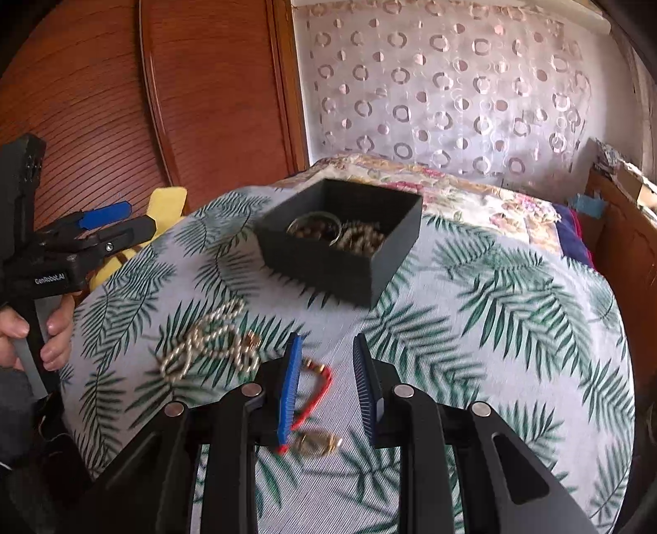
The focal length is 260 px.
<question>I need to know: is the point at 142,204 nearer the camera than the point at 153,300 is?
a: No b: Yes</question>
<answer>a</answer>
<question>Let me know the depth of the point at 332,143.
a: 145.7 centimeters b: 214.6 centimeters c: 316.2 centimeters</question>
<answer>b</answer>
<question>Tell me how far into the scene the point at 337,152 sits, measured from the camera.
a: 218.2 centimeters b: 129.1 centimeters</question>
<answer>a</answer>
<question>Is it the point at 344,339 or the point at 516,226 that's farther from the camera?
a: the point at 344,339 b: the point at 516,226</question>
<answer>b</answer>
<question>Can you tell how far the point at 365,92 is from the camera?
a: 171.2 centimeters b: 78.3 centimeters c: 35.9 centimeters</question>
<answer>a</answer>
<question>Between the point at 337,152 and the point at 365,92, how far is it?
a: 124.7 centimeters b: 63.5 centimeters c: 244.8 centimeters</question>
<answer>b</answer>
